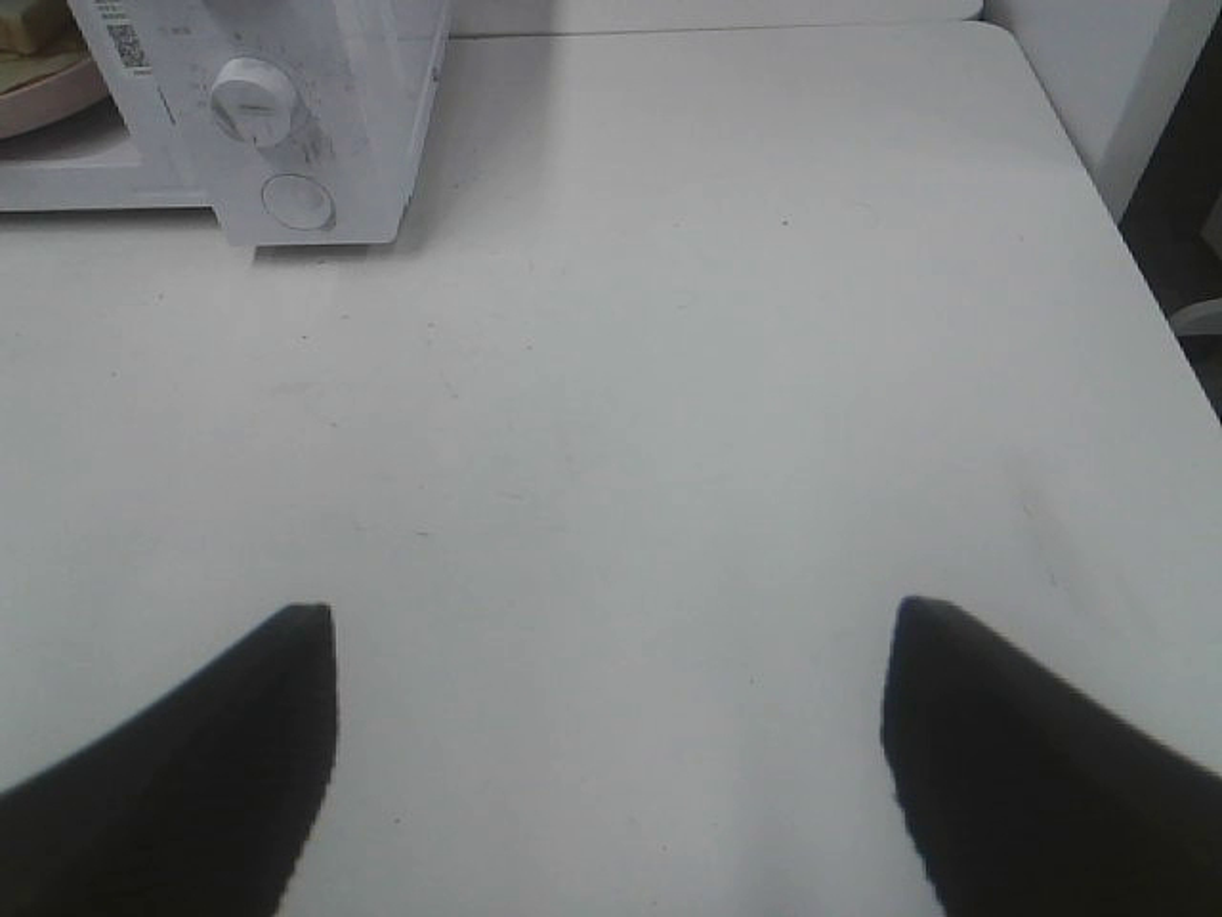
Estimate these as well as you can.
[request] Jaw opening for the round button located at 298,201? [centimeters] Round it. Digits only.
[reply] 4
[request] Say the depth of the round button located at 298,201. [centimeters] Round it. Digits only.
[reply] 50
